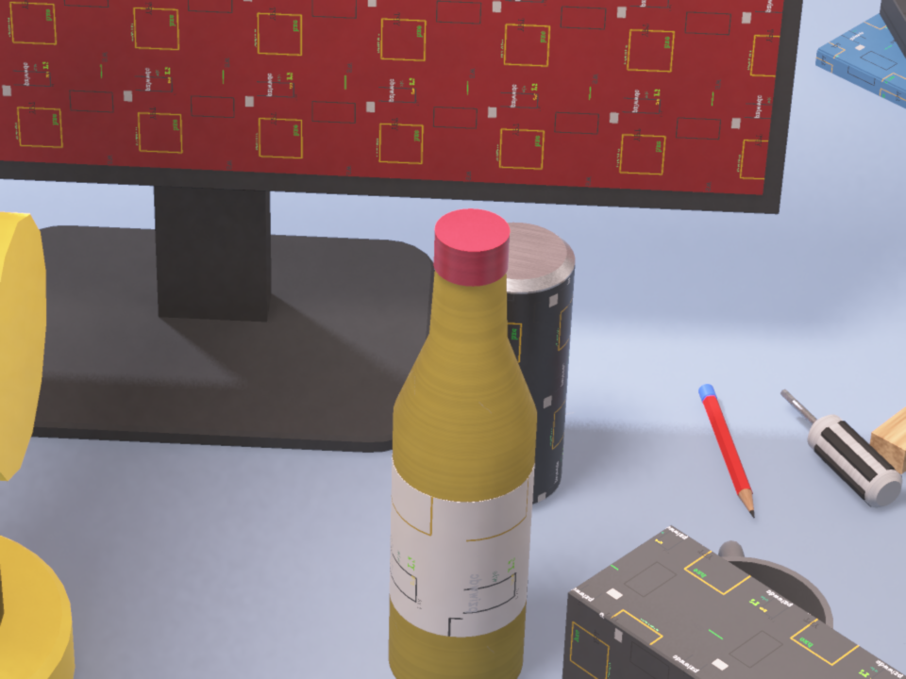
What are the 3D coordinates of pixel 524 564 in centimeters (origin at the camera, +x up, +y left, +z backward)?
(-9.6, -3.0, -127.3)

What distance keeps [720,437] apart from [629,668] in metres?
0.385

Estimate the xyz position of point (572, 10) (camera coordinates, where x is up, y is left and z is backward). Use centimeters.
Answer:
(15.2, -5.5, -137.5)

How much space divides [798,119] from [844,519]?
0.351 meters

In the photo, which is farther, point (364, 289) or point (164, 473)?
point (364, 289)

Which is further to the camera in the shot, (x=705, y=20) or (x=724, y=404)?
(x=724, y=404)

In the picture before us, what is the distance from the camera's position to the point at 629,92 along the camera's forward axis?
4.596 feet

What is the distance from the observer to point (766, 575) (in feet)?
4.128

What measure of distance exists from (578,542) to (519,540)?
13.3 cm

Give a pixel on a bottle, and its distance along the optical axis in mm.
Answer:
[462, 472], 1220 mm

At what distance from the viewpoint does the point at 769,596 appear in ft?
3.540

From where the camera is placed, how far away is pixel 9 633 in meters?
1.275

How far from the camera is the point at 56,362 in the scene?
1.470 metres

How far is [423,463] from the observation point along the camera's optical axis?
48.17 inches

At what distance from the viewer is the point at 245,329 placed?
4.909 feet

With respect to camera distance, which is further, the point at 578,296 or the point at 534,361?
the point at 578,296

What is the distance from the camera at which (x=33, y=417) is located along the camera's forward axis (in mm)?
1226

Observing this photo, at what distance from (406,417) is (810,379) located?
0.334 metres

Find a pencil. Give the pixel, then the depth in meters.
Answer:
[727,446], 1.436 meters
